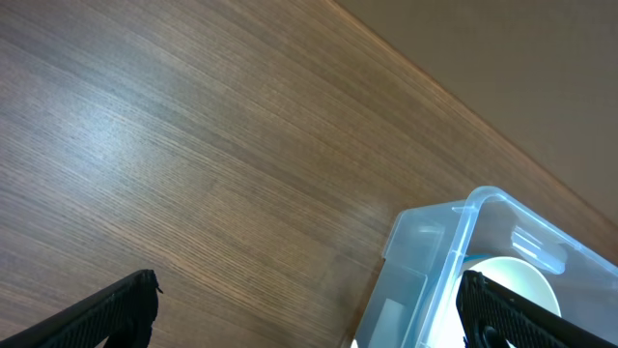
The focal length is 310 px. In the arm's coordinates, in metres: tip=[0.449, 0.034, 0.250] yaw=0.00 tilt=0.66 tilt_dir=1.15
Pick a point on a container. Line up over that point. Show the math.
Container: at (486, 226)
Going straight down, the gripper lands at: (234, 236)
Offset right in the image ≈ 0.257 m
Offset up in the image ≈ 0.013 m
Image right, in the arm's axes = (cos(yaw), sin(yaw)) = (cos(0.00), sin(0.00)) = (1.000, 0.000)
Image up, in the arm's axes = (-sin(yaw), cos(yaw)) = (0.000, 1.000)
Move = offset right × image right + offset up × image up = 0.257 × (1.000, 0.000) + 0.013 × (0.000, 1.000) = (0.257, 0.013) m
Goal = tip + move = (0.449, 0.034) + (0.257, 0.013) = (0.706, 0.047) m
Length of the move = √(0.257² + 0.013²) = 0.257 m
Already lined up (within 0.02 m)? 0.257 ≥ 0.02, so no
